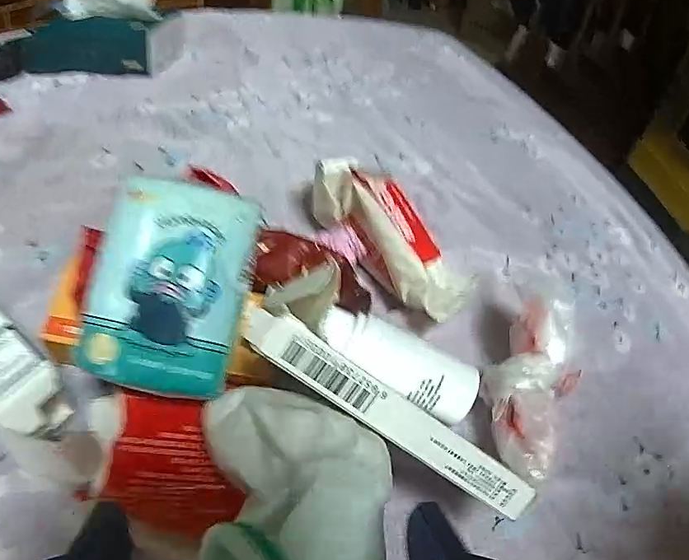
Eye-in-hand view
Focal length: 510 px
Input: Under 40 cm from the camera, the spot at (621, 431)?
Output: Yes.
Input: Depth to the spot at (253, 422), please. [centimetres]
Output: Roughly 16 cm.
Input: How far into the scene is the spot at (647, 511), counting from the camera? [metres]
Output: Maybe 0.21 m.
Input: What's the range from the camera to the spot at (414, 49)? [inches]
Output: That's 24 in.
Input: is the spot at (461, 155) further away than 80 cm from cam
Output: No.
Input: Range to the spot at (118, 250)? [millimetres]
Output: It's roughly 166 mm from the lens.
